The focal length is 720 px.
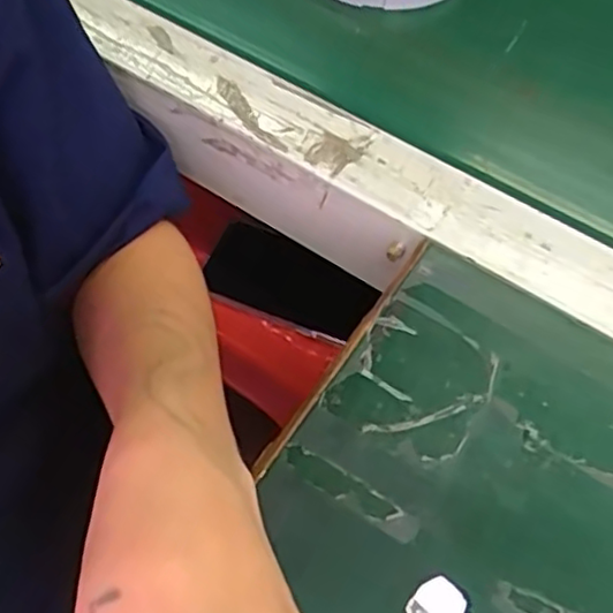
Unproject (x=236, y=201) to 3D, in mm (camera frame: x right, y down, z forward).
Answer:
(-36, -54, 367)

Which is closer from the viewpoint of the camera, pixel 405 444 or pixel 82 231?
pixel 405 444

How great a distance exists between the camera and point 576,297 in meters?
0.28

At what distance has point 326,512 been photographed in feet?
0.81

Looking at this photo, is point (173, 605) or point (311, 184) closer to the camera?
point (173, 605)

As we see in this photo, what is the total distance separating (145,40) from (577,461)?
0.27 m

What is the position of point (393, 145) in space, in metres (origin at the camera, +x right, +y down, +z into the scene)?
(0.038, -0.071, 0.321)

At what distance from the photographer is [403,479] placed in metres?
0.25

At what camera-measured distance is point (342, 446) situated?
258 mm

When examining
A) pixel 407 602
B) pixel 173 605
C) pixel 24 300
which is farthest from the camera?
pixel 24 300

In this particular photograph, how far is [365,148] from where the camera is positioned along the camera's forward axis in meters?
0.32

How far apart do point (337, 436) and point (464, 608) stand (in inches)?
2.68

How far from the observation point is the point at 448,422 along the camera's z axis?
0.26 m

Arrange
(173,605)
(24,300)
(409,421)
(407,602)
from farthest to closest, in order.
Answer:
(24,300) → (409,421) → (407,602) → (173,605)

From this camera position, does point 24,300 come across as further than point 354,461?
Yes

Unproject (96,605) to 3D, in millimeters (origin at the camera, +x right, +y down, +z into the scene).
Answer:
(-51, 73, 175)

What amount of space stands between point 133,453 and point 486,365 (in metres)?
0.14

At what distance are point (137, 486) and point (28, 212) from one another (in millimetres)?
123

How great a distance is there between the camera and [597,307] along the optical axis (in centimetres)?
28.4

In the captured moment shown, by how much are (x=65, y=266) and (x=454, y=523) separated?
0.607 ft

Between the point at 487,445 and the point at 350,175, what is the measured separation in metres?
0.12

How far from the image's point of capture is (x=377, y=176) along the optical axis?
1.027 feet

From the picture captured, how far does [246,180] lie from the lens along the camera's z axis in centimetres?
34.8
